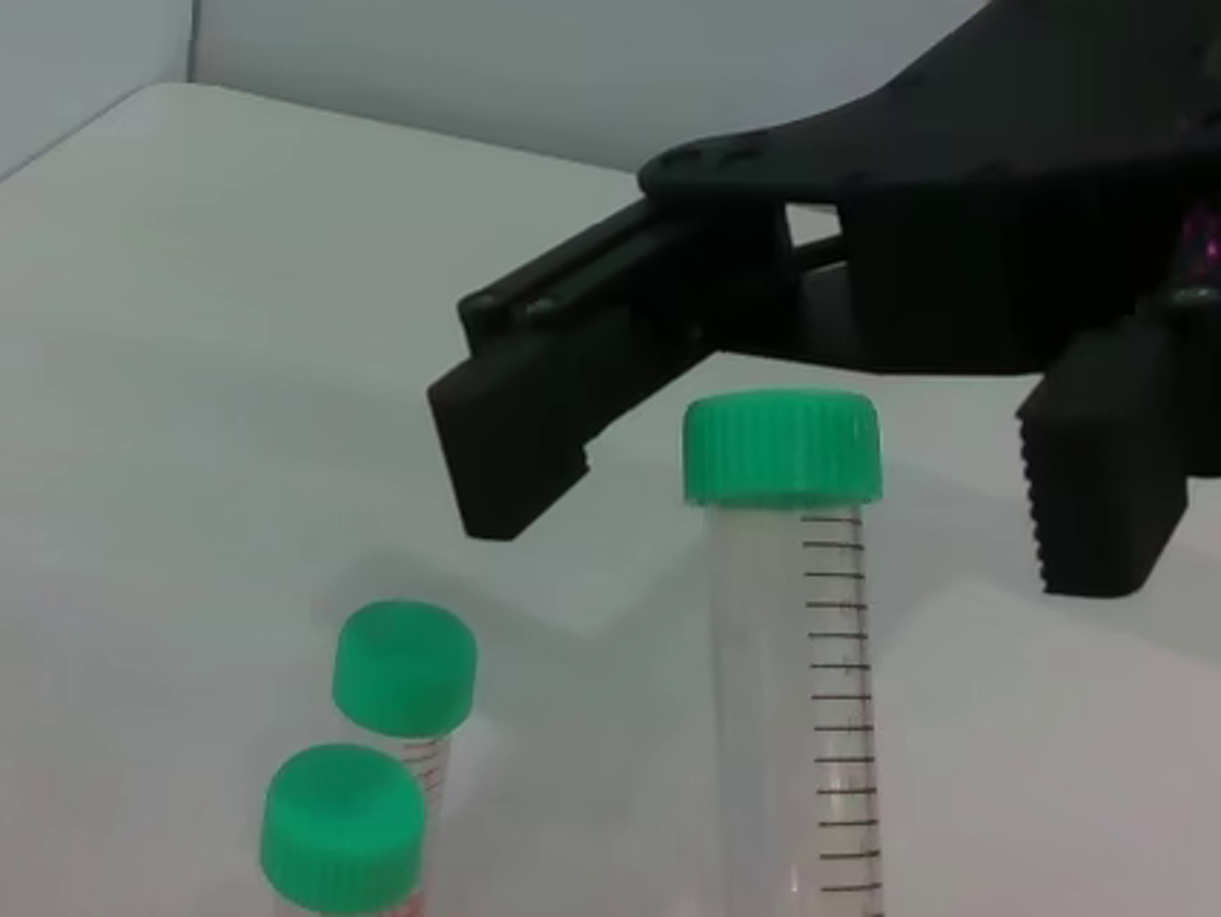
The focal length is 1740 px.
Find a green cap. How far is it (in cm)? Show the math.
Location: (348, 812)
Edges: (343, 746), (343, 915)
Apparent span = 915 - 746 = 169 px
Actual span ≈ 2.1 cm
Depth = focal length × actual span / apparent span = 1740 × 2.1 / 169 = 21.6 cm
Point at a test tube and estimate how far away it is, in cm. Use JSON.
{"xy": [405, 677], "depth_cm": 24.8}
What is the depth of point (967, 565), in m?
0.520
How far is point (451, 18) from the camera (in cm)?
77.7
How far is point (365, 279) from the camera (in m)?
0.644
